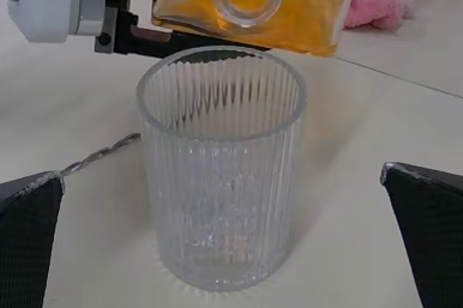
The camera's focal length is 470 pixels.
To grasp the frosted cup, the gripper must open about 6 cm.
In real life, the frosted cup is about 11 cm long.
